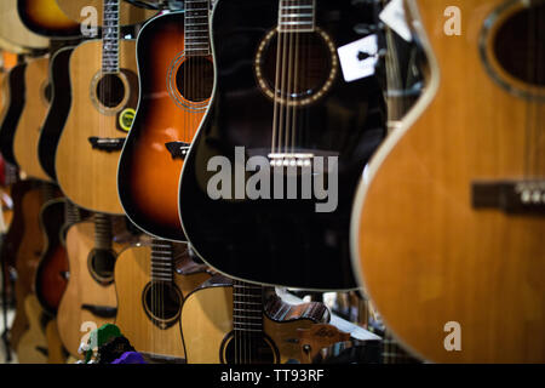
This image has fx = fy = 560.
viewer distance to the sunburst acoustic guitar @ (x=166, y=117) (m) = 1.3
